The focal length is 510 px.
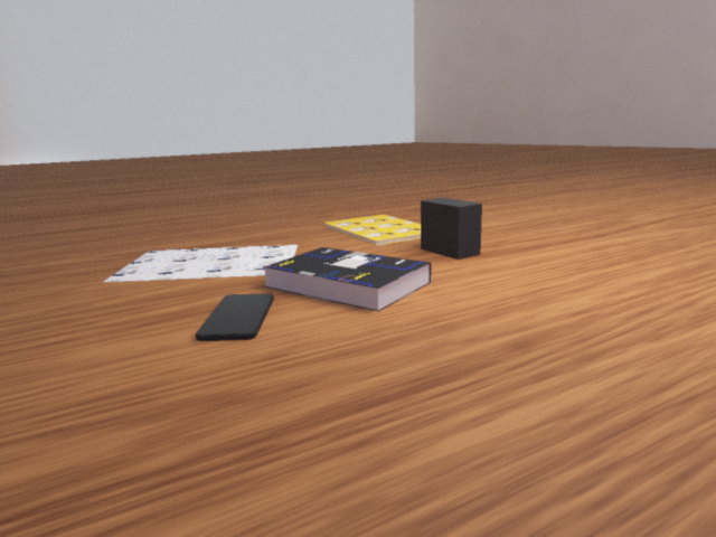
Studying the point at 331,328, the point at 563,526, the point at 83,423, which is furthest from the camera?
the point at 331,328

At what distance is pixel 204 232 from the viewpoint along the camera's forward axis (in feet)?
3.914

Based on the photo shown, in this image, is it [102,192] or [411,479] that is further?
[102,192]

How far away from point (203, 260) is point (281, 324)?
0.382 m

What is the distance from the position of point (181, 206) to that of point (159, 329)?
1.078 metres

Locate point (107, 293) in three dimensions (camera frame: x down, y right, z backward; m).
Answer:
(0.038, -0.373, -0.760)

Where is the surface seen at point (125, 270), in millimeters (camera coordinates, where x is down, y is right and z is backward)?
(3, -404, -885)

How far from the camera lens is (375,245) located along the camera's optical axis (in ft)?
3.295

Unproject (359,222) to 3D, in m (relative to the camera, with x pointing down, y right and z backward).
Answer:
(-0.109, 0.004, -1.199)

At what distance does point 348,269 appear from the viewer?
73.0 centimetres

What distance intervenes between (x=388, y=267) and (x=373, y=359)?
0.233m

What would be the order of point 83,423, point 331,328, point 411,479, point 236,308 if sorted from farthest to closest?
point 236,308
point 331,328
point 83,423
point 411,479

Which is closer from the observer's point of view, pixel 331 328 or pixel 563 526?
pixel 563 526

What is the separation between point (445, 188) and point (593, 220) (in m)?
0.716

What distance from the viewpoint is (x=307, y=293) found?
0.720 m

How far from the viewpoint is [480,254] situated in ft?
2.972

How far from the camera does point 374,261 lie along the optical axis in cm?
76.7

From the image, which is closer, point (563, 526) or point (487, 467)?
point (563, 526)

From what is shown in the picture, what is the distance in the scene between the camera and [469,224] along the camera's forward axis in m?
0.875

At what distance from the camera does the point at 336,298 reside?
690 mm

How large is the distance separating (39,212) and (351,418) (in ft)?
5.148

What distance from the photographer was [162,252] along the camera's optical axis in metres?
1.007

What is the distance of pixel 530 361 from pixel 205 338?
350mm
